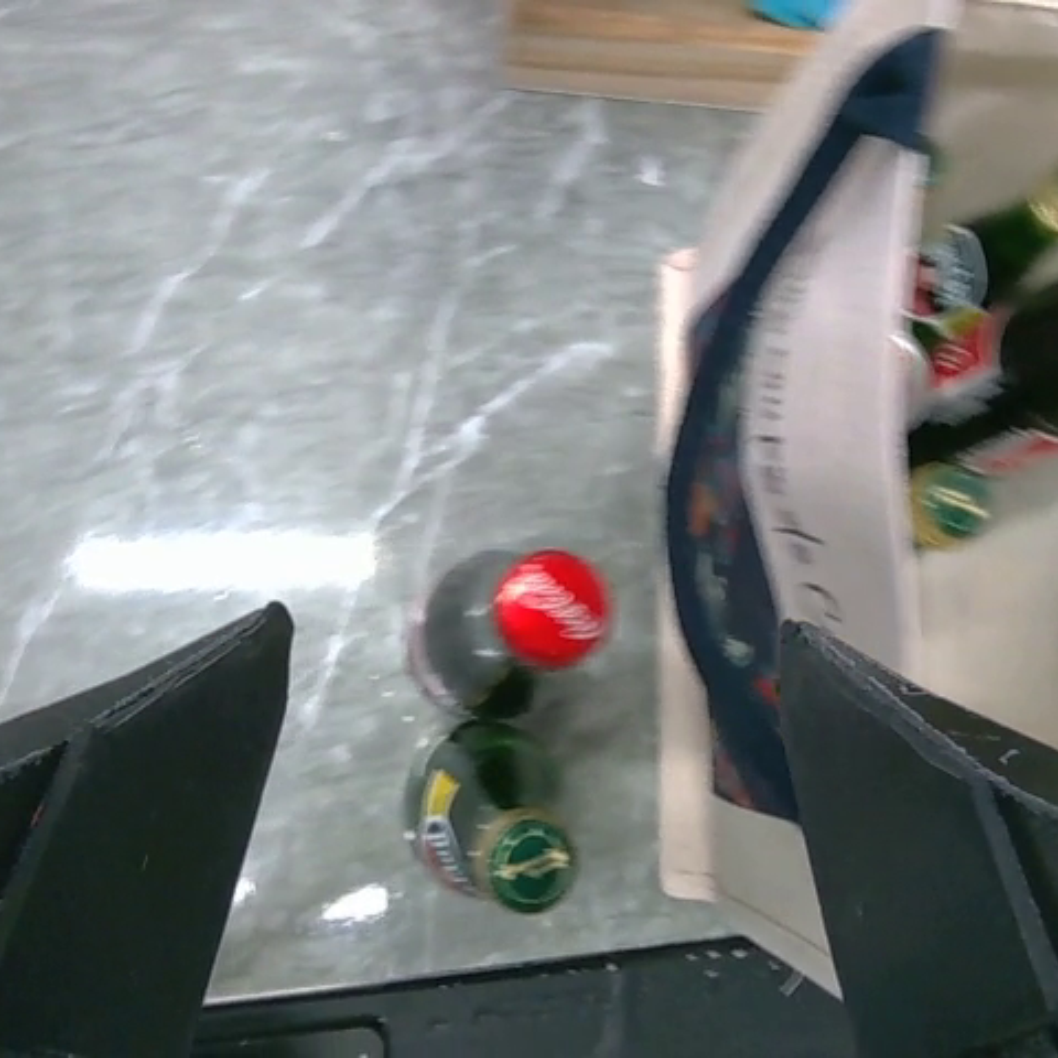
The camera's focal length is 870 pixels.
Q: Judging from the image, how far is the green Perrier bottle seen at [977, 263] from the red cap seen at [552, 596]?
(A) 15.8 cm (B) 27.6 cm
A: B
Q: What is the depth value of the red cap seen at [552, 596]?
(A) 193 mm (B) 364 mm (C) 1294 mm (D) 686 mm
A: A
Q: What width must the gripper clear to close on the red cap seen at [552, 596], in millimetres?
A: 26 mm.
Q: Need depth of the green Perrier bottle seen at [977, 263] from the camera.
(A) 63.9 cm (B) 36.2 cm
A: B
